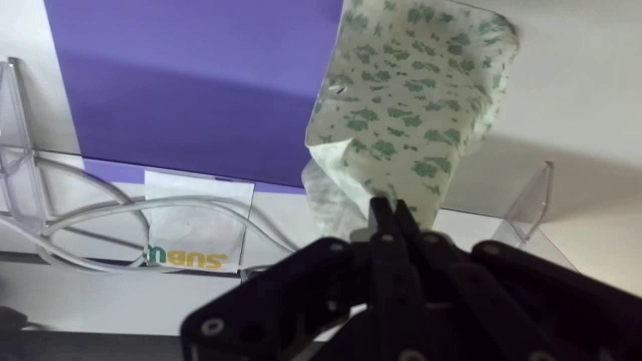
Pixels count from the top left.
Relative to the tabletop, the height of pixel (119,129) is 0.0 cm.
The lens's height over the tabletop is 37.7 cm.
